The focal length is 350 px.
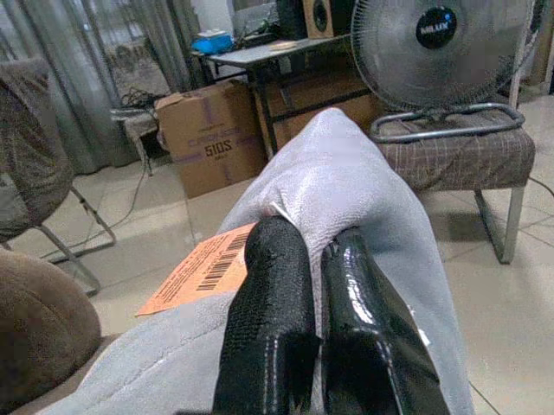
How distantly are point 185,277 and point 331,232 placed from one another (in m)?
0.073

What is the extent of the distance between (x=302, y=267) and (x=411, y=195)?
0.076 metres

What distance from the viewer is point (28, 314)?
1.826 ft

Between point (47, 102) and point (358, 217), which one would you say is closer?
point (358, 217)

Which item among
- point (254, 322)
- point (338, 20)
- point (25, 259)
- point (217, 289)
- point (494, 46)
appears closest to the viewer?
point (254, 322)

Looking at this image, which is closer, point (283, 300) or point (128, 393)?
point (283, 300)

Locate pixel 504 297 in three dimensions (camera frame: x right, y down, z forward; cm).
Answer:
(62.5, 25.3, 98.1)

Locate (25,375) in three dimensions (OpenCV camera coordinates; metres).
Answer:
(-0.405, 0.269, 0.564)

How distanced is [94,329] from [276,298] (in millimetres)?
713

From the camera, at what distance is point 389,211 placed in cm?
10.0

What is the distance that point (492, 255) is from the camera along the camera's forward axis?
112.0 centimetres

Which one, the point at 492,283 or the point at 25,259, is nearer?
the point at 25,259

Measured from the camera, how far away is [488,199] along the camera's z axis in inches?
54.08

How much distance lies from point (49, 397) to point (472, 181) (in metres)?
1.038

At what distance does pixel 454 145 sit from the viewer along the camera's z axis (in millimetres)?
944

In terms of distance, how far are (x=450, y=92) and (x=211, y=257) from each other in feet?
3.507

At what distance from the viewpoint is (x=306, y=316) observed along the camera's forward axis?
0.063 meters

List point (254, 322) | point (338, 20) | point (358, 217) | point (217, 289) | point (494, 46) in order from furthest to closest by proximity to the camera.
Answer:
1. point (338, 20)
2. point (494, 46)
3. point (217, 289)
4. point (358, 217)
5. point (254, 322)

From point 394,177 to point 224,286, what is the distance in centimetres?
7.0

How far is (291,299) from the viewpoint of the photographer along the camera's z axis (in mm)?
64

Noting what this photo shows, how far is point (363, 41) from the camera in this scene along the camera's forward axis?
1.011 meters

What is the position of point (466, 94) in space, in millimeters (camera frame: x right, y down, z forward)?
(535, -324, 1012)

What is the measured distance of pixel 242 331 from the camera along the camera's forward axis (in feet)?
0.205
